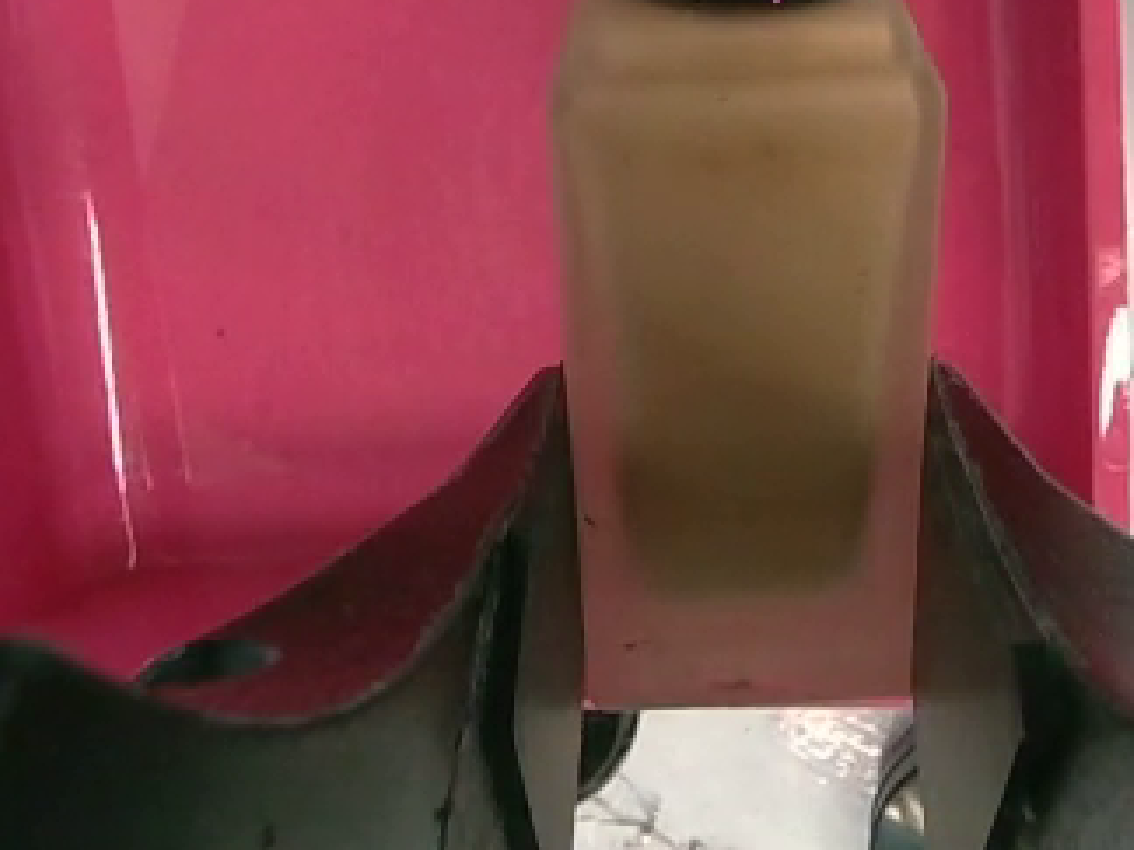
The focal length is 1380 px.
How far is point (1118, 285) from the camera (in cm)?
17.2
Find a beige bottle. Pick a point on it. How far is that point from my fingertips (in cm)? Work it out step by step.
Where the fingertips would meet: pixel (761, 397), depth ≈ 14.9 cm
Beige bottle: pixel (743, 89), depth ≈ 10.8 cm
Forward = object depth - fingertip depth = 10.8 - 14.9 = -4.1 cm
Right of the fingertips ≈ -0.1 cm
Down from the fingertips ≈ -2.9 cm
Total distance = √(forward² + right² + down²) = √((-4.1)² + (-0.1)² + (-2.9)²) = 5.0 cm
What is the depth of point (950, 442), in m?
0.120
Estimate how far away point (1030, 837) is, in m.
0.083
